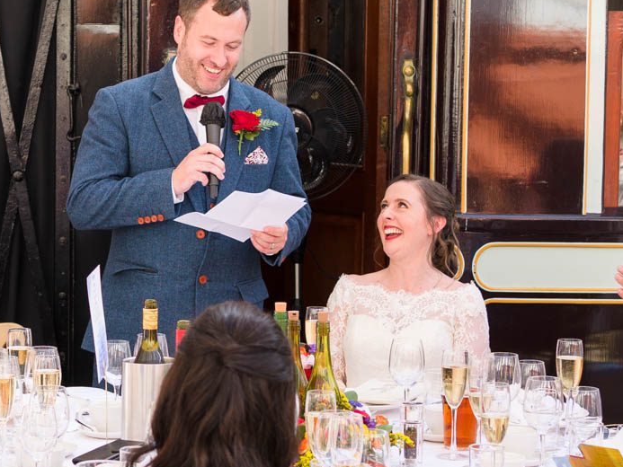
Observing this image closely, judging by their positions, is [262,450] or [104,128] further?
[104,128]

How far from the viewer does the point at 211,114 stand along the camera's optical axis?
4973mm

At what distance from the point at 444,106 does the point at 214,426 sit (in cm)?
379

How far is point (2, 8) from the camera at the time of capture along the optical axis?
6130mm

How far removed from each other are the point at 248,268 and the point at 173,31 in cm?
120

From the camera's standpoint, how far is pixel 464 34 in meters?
5.77

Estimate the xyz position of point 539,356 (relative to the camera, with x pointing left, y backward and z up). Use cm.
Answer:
(-91, -583, -50)

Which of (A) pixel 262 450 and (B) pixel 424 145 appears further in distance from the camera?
(B) pixel 424 145

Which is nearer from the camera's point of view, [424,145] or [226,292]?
[226,292]

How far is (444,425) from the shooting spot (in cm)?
355

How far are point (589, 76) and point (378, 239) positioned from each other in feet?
4.33

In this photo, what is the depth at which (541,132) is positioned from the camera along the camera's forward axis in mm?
5797

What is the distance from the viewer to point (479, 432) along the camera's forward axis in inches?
126

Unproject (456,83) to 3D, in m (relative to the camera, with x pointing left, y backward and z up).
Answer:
(-0.57, -5.77, 0.59)

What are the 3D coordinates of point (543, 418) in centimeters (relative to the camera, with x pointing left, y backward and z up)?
(-55, -343, -44)

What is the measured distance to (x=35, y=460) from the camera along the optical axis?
2.99 metres

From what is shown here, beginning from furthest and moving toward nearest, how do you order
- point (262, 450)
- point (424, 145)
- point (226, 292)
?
point (424, 145)
point (226, 292)
point (262, 450)

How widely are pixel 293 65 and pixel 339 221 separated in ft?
3.04

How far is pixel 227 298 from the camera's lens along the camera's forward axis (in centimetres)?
497

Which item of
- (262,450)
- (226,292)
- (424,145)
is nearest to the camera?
(262,450)

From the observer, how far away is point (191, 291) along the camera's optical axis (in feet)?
16.1

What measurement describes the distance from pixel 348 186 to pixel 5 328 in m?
2.48

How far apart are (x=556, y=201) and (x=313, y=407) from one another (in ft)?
9.51
